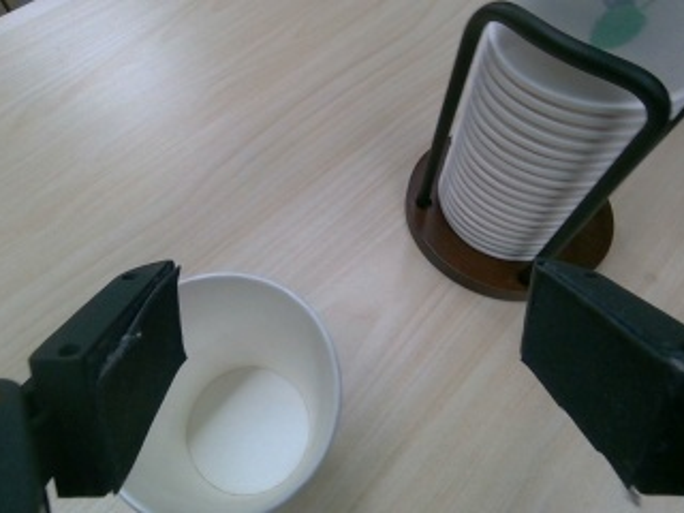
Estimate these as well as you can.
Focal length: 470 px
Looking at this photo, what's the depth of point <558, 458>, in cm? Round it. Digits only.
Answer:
20
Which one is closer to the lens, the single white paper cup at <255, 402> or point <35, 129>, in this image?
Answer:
single white paper cup at <255, 402>
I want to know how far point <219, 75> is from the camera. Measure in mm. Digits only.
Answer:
308
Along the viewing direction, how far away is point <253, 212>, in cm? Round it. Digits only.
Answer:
26
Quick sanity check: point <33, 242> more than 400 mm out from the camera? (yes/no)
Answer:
No.
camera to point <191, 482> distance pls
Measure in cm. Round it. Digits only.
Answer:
18
